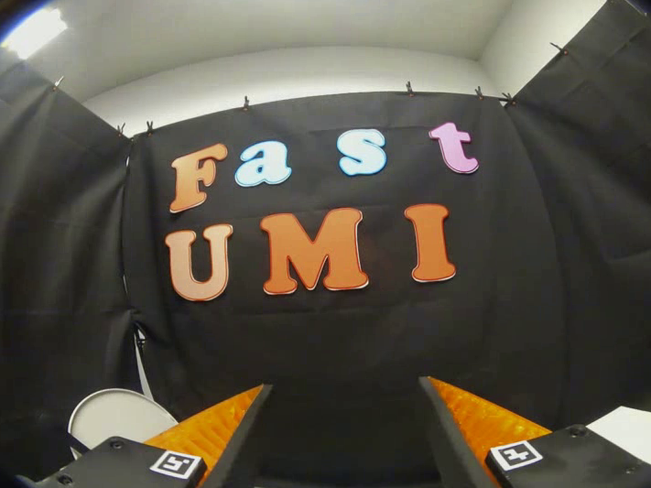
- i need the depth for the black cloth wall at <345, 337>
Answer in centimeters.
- It's 95.8 centimeters away.
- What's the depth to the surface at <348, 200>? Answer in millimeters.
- About 1053 millimeters.
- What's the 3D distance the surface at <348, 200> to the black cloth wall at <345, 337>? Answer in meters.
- Best guess: 0.542 meters.
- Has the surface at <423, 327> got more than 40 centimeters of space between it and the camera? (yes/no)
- Yes
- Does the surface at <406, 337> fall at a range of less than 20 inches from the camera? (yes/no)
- No
